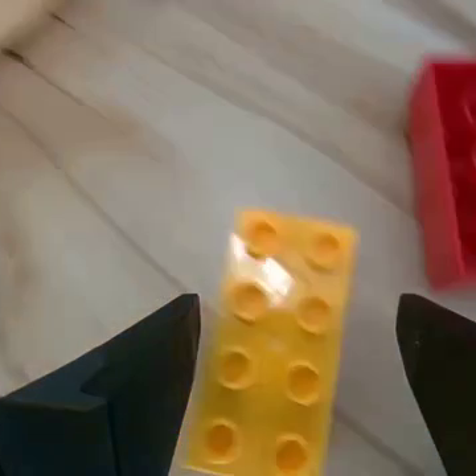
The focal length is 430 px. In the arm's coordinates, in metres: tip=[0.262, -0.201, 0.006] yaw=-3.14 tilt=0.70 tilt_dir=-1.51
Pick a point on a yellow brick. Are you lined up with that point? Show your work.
Yellow brick: at (275, 347)
Spot straight below the gripper: (302, 314)
Gap right in the image ≈ -0.007 m
Gap up in the image ≈ -0.008 m
Image right, in the arm's axes = (cos(yaw), sin(yaw)) = (cos(-3.14), sin(-3.14)) = (-1.000, -0.002)
Image up, in the arm's axes = (-sin(yaw), cos(yaw)) = (0.002, -1.000)
Move = gap right × image right + gap up × image up = -0.007 × (-1.000, -0.002) + (-0.008) × (0.002, -1.000) = (0.007, 0.008) m
New position = tip + move = (0.262, -0.201) + (0.007, 0.008) = (0.269, -0.193) m
Distance to move = √(0.007² + 0.008²) = 0.011 m
Lined up (within 0.02 m)? 0.011 < 0.02, so yes
